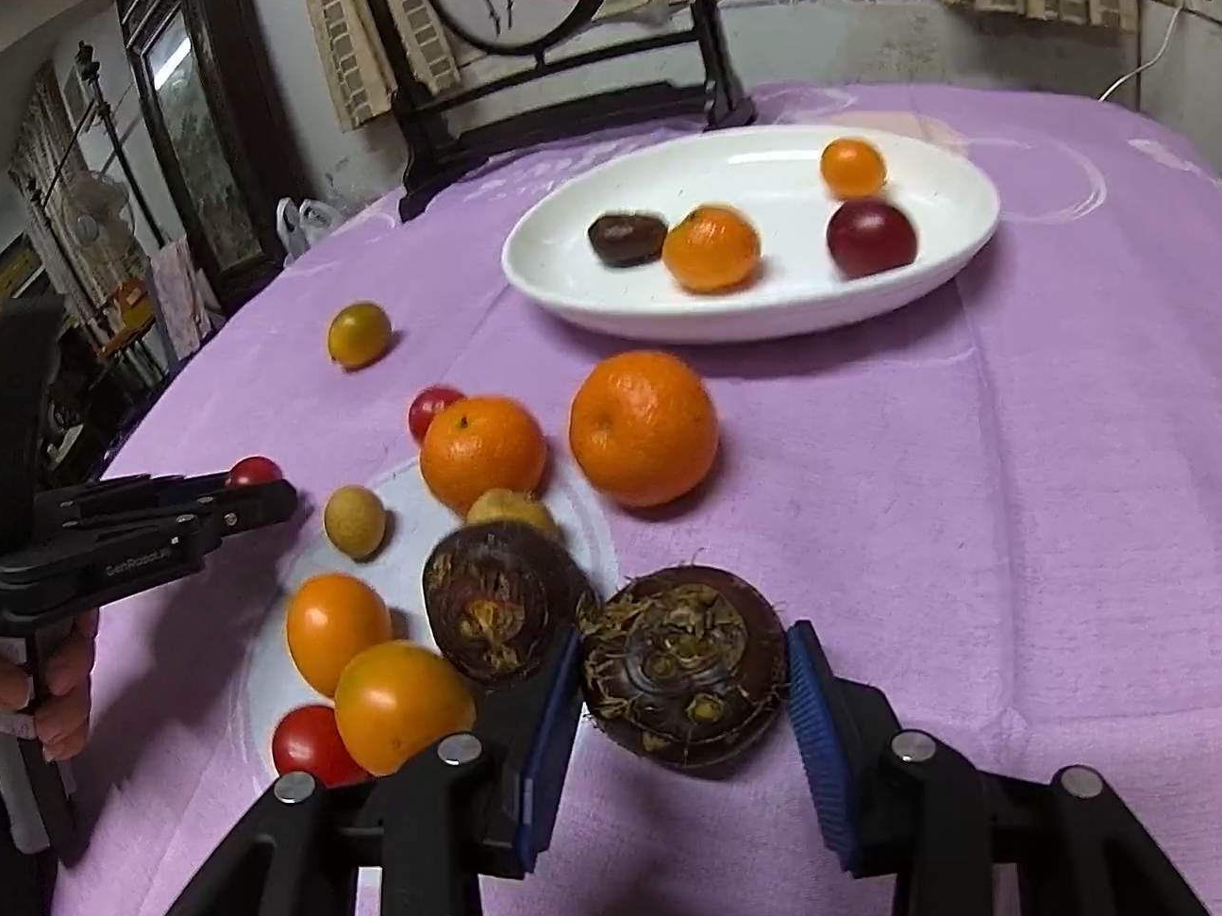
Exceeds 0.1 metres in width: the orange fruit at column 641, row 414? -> No
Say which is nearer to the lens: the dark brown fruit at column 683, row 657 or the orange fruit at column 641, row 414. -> The dark brown fruit
